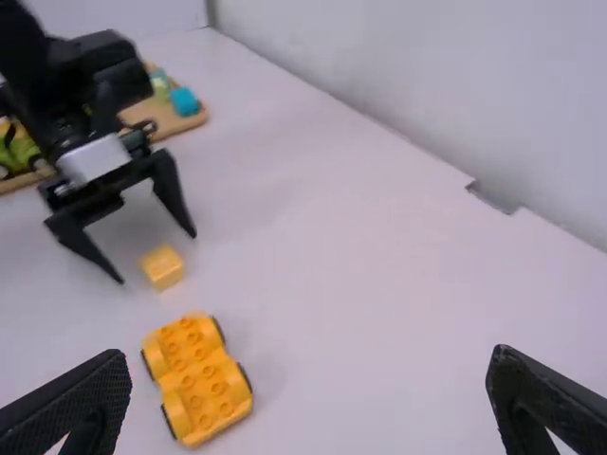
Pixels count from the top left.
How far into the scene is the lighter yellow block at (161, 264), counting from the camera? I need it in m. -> 0.350m
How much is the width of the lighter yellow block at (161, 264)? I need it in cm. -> 3.4cm
